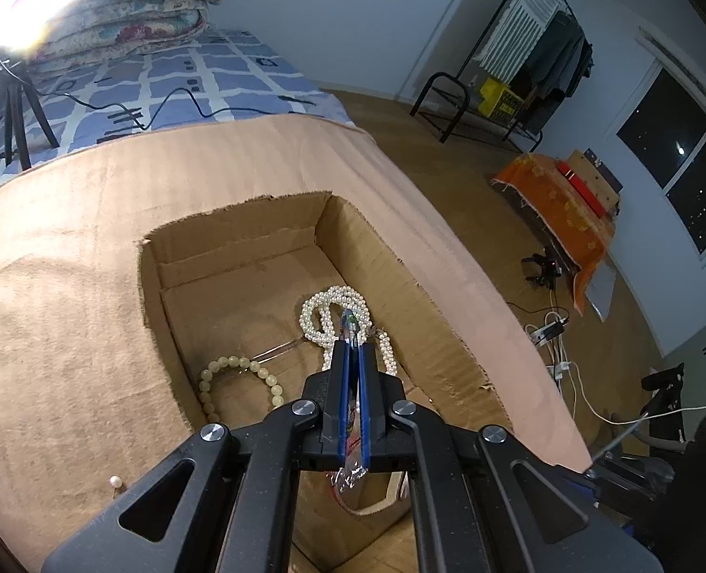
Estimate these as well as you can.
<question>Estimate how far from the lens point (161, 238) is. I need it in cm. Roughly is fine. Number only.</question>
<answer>16</answer>
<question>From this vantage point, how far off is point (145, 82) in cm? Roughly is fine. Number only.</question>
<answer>39</answer>
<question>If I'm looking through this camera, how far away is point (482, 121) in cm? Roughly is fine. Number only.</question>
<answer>211</answer>
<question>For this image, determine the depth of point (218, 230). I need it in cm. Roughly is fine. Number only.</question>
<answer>20</answer>
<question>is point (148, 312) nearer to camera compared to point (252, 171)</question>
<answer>Yes</answer>
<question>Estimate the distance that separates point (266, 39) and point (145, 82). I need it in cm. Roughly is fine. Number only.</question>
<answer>98</answer>
